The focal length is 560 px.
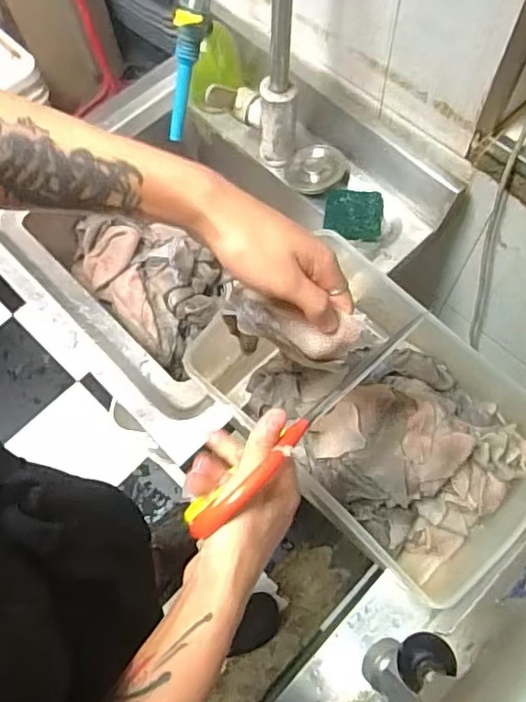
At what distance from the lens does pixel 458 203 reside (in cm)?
76.5

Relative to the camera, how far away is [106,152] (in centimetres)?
34.0

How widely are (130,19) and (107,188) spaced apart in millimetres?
1799

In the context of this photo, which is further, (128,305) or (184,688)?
(128,305)

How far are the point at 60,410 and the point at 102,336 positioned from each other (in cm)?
91.4

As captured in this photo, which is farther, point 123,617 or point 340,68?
point 340,68

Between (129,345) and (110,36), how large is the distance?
1605mm

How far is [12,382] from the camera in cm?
154.5

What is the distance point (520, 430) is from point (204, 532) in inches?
16.53

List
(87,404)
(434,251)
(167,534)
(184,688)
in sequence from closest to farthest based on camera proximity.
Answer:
(184,688)
(434,251)
(167,534)
(87,404)

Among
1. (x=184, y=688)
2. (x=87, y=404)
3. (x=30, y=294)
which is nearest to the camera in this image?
(x=184, y=688)

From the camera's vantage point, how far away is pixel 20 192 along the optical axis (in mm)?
349

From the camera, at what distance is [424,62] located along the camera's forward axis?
0.668 meters

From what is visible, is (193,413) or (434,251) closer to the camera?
(193,413)

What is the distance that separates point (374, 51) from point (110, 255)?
46.4 centimetres

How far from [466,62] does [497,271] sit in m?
0.295

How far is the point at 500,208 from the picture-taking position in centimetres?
72.8

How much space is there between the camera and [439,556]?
59.8 cm

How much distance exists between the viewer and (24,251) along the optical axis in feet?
2.548

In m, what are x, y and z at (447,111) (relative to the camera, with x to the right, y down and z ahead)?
(0.223, -0.287, 0.690)

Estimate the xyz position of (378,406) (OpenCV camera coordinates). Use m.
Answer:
(0.118, 0.057, 0.564)

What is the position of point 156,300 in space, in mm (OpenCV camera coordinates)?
(-164, -77, 868)

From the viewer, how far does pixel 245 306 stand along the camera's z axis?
422mm
